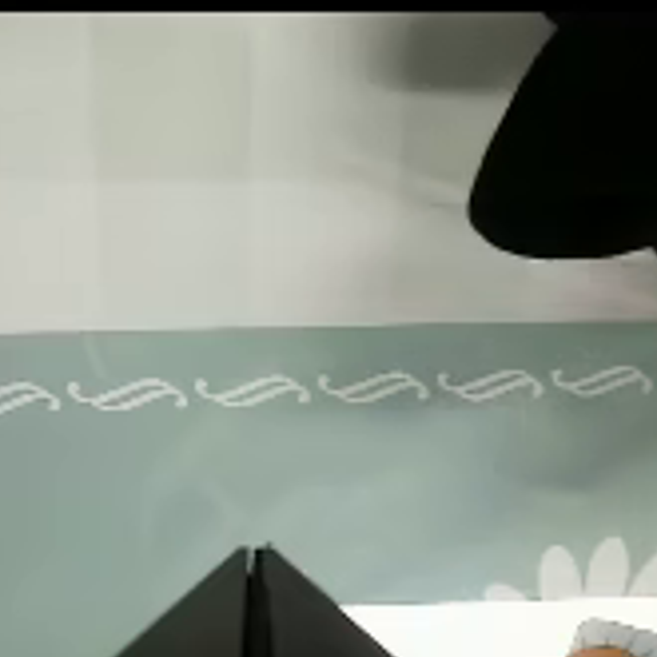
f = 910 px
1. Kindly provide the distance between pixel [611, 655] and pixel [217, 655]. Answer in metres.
0.254 metres
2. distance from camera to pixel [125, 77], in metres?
0.248 metres
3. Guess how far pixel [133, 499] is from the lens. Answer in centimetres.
28.5 centimetres
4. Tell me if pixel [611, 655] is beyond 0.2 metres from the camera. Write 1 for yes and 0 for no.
1
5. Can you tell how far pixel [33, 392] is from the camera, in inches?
10.5 inches
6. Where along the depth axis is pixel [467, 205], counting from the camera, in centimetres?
26.7 centimetres
